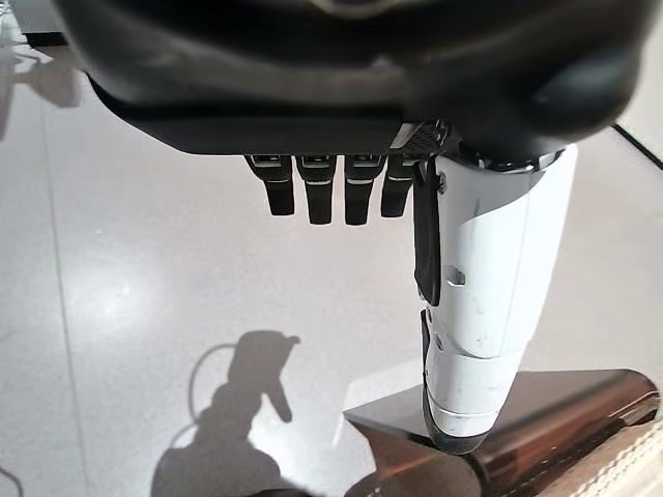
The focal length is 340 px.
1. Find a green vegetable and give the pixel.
I don't see the green vegetable anywhere in the frame.
2. Does this frame include the grey floor?
Yes.
